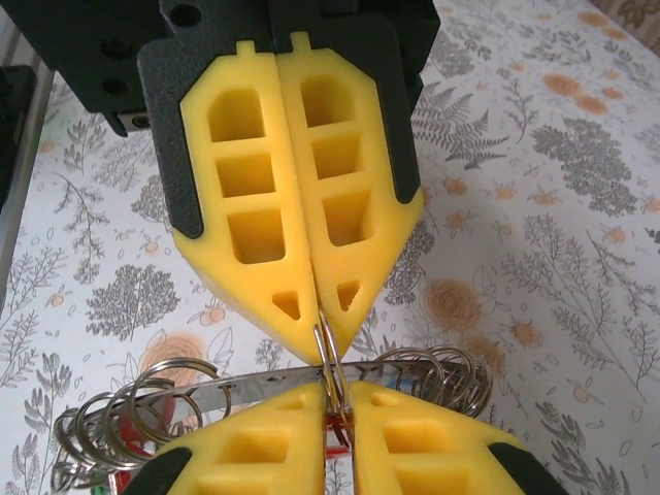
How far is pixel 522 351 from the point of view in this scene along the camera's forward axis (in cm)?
27.3

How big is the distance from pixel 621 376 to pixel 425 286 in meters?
0.140

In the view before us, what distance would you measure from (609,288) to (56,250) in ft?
1.390

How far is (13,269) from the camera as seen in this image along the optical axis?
0.295m

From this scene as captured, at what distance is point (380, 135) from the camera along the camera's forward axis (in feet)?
0.273

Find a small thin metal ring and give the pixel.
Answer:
[328,356]

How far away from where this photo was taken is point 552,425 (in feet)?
0.807

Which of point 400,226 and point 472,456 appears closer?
point 472,456

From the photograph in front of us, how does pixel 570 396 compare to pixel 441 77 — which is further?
pixel 441 77

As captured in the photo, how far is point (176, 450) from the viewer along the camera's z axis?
6.3 centimetres

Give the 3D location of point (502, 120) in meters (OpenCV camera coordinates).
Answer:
(0.175, -0.131, 0.413)

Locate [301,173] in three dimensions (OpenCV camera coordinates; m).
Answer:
(-0.006, -0.015, 0.080)

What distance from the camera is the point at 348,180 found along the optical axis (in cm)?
8.2

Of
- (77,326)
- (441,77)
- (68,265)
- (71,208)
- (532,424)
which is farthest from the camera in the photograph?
(441,77)

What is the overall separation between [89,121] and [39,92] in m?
0.079

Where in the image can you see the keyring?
[258, 384]

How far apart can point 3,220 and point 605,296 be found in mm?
474

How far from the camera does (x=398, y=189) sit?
8.3 cm

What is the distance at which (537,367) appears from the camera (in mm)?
267
